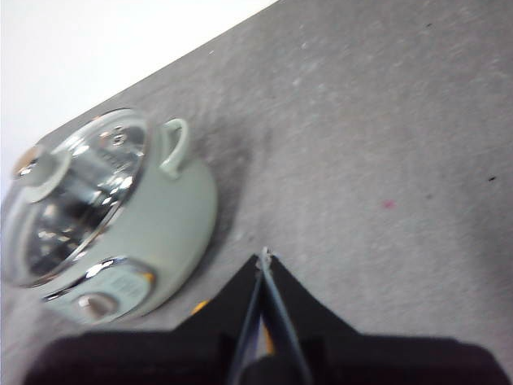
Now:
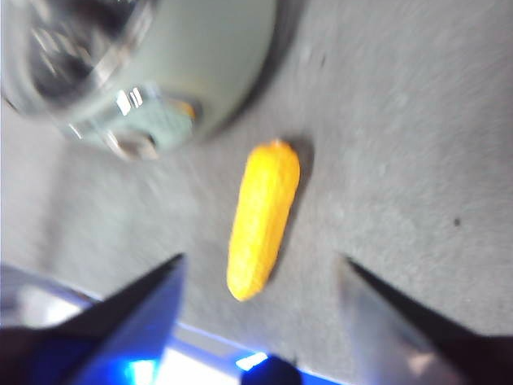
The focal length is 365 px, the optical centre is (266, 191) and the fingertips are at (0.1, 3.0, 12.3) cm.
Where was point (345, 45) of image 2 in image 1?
[265, 228]
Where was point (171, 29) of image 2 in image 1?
[136, 218]
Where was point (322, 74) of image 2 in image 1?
[250, 248]
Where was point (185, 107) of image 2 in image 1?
[145, 274]
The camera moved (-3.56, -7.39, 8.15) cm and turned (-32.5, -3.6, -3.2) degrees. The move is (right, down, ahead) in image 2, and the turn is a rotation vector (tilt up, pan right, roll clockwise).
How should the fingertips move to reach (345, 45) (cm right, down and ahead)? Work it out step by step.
In image 1: (265, 228)
Lens distortion: small
Without the rotation = (265, 228) rotated by (32.5, 3.6, 3.2) degrees = (294, 8)
Parallax in x = 294 − 345 = -51 px
Pixels from centre = 294 − 266 = 28 px
Depth = (focal length × move right − pixels from centre × move ahead) / parallax = (365 × (-3.56) − 28 × 8.15) / (-51) = (-1299.4 − 228.2) / (-51) = -1527.6 / (-51) = 30.0 cm
Right of the camera = (x − centre x) × depth / focal length = (345 − 266) × 30.0 / 365 = 6.5 cm
Down from the camera = (y − centre y) × depth / focal length = (45 − 191) × 30.0 / 365 = -12.0 cm
From the fingertips = (right, down, depth) − fingertips = (6.5, -12.0, 30.0) − (0.1, 3.0, 12.3) = (6.4, -15.0, 17.7) cm
Would the fingertips close on that exact spot? no
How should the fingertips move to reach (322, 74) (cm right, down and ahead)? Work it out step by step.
In image 1: (250, 248)
Lens distortion: small
Without the rotation = (250, 248) rotated by (32.5, 3.6, 3.2) degrees = (276, 31)
Parallax in x = 276 − 322 = -46 px
Pixels from centre = 276 − 266 = 10 px
Depth = (focal length × move right − pixels from centre × move ahead) / parallax = (365 × (-3.56) − 10 × 8.15) / (-46) = (-1299.4 − 81.5) / (-46) = -1380.9 / (-46) = 30.0 cm
Right of the camera = (x − centre x) × depth / focal length = (322 − 266) × 30.0 / 365 = 4.6 cm
Down from the camera = (y − centre y) × depth / focal length = (74 − 191) × 30.0 / 365 = -9.6 cm
From the fingertips = (right, down, depth) − fingertips = (4.6, -9.6, 30.0) − (0.1, 3.0, 12.3) = (4.5, -12.6, 17.7) cm
Would the fingertips close on that exact spot? no
